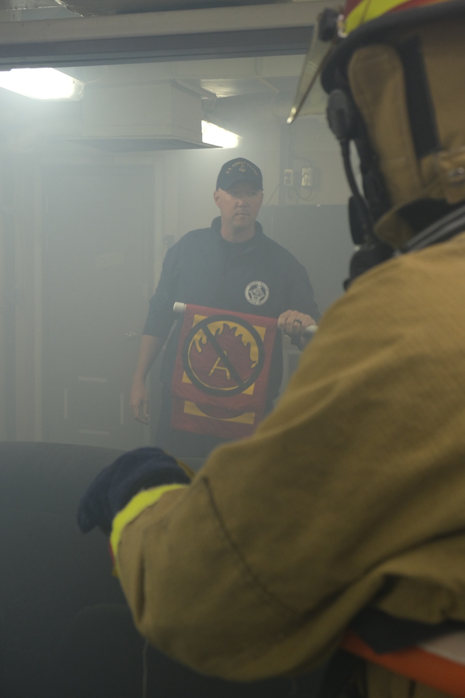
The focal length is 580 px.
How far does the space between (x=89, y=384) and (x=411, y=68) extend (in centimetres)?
206

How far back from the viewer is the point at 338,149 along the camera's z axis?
188 centimetres

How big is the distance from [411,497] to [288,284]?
154 cm

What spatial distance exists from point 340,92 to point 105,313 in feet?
5.93

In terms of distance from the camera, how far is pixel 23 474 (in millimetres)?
1795

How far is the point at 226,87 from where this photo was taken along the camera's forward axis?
2.12 meters

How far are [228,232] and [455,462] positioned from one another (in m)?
1.67

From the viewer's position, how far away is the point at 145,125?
7.06ft

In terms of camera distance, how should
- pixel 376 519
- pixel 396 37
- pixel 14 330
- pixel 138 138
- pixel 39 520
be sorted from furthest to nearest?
1. pixel 14 330
2. pixel 138 138
3. pixel 39 520
4. pixel 396 37
5. pixel 376 519

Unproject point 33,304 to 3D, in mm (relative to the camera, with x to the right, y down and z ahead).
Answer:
(-958, -213, 2768)

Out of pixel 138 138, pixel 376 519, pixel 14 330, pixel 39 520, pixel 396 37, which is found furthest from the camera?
pixel 14 330

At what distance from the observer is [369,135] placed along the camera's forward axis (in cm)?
72

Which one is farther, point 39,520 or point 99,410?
point 99,410

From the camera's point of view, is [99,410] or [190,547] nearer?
[190,547]

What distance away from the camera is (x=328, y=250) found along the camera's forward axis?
2025mm

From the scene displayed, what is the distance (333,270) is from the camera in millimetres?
2004

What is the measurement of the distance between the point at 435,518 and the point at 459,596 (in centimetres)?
8

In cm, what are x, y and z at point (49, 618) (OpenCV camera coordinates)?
(-53, 78, 168)

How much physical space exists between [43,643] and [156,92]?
1868 millimetres

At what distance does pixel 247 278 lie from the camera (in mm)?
1983

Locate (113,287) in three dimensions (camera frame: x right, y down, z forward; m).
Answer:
(-0.49, -0.26, 2.39)

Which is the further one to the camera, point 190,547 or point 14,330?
point 14,330

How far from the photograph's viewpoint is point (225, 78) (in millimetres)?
2088
